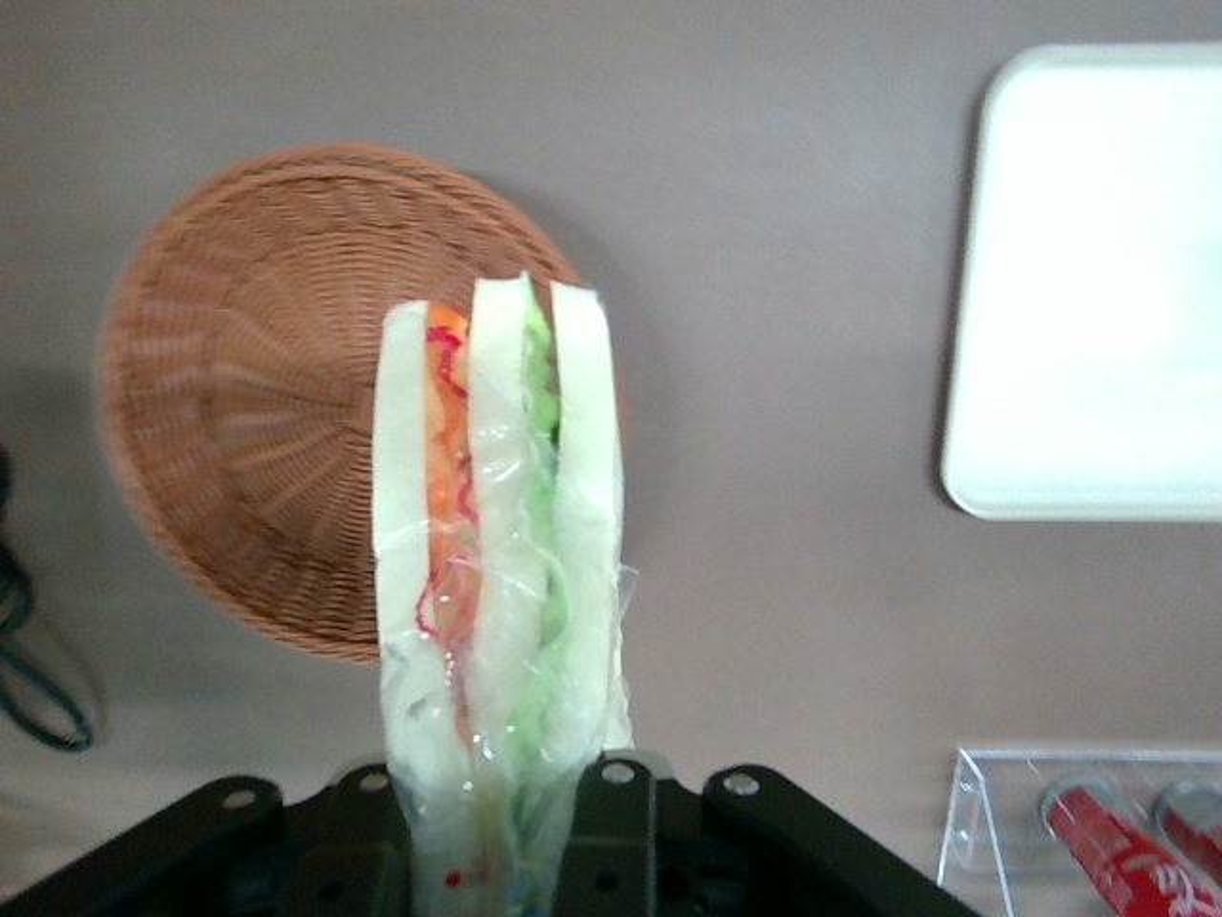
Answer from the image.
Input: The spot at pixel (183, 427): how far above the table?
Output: around 2.5 cm
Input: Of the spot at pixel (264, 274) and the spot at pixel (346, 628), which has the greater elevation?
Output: the spot at pixel (346, 628)
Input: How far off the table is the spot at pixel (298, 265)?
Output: around 1.6 cm
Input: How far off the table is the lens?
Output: around 45.4 cm
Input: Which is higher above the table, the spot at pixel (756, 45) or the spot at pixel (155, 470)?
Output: the spot at pixel (155, 470)
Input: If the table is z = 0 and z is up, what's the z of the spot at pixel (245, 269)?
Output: around 2.0 cm
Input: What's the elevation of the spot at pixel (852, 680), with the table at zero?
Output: around 0.0 cm
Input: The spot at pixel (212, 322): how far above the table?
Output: around 1.8 cm
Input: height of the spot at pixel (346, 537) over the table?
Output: around 1.6 cm
